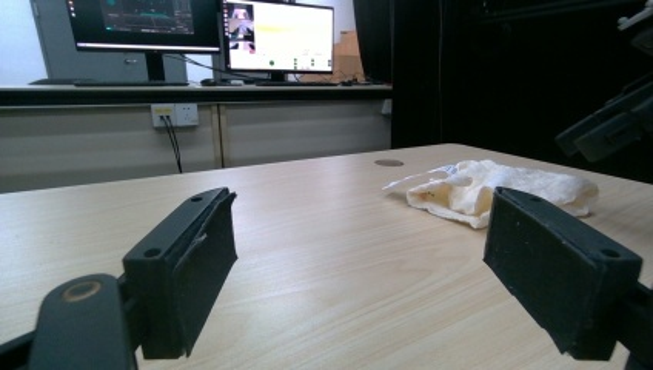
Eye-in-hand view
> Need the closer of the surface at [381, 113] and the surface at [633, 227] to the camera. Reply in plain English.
That's the surface at [633, 227].
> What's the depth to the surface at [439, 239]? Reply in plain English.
The camera is 297 mm from the surface at [439, 239].
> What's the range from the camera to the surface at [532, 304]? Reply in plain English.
About 79 mm.
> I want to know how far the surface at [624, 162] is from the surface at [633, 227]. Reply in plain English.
Somewhere around 863 mm.
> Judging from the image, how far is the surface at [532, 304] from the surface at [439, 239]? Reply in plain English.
Just about 225 mm.
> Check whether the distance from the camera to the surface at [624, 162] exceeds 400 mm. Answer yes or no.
yes
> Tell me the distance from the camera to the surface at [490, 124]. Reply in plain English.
Close to 1374 mm.
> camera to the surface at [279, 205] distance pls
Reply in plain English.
It's roughly 372 mm from the lens.
